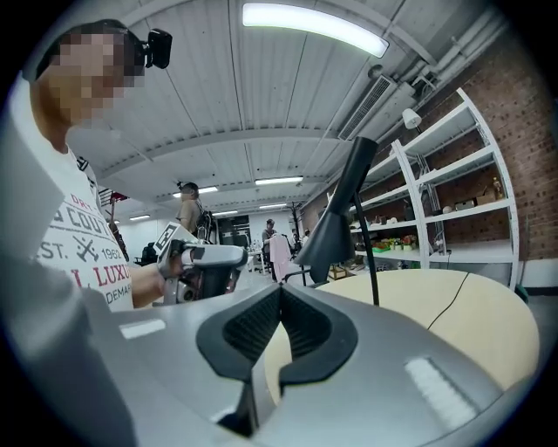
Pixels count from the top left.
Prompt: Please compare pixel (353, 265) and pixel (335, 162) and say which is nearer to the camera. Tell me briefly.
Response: Pretty sure it's pixel (353, 265).

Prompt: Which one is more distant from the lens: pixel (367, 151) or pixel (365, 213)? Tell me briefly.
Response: Pixel (365, 213) lies farther out.

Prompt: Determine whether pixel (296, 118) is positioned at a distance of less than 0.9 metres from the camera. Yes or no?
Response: no

